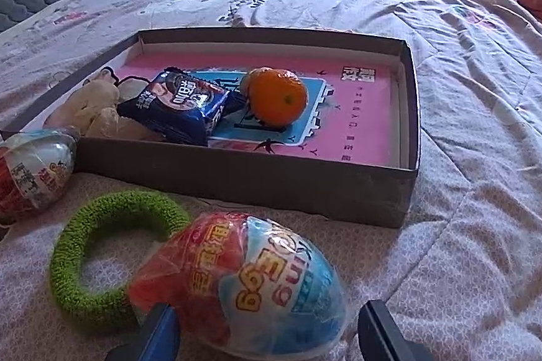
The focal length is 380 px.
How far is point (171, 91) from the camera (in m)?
0.24
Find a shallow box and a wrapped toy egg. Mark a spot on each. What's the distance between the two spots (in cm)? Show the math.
Shallow box: at (307, 183), depth ~ 19.8 cm
Wrapped toy egg: at (257, 283), depth ~ 11.5 cm
Gap in the image plane ~ 4.3 cm
Depth gap = 19.8 - 11.5 = 8.3 cm
Straight-line distance = sqrt(gap in the image plane**2 + depth gap**2) = sqrt(4.3**2 + 8.3**2) = 9.3 cm
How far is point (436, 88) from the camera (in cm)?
31.8
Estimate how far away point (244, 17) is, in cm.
47.8
